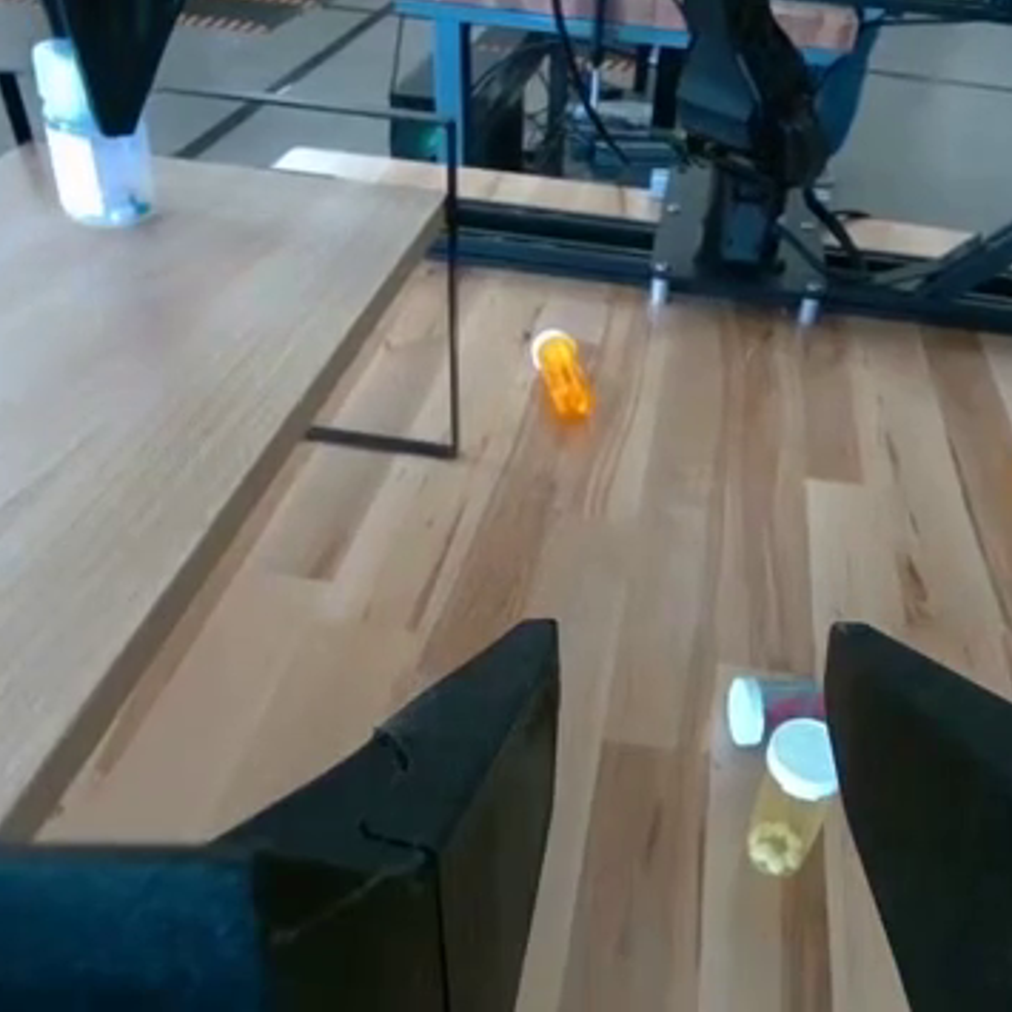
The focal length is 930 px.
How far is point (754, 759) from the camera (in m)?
0.373
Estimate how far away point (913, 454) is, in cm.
54.6
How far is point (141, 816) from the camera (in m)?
0.332
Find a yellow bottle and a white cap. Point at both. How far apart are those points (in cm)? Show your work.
Yellow bottle: pixel (551, 346), depth ~ 55.7 cm
White cap: pixel (799, 754), depth ~ 30.3 cm
Offset in the image plane ~ 20.4 cm
Depth offset = 55.7 - 30.3 = 25.4 cm
Total distance = sqrt(offset in the image plane**2 + depth offset**2) = sqrt(20.4**2 + 25.4**2) = 32.6 cm
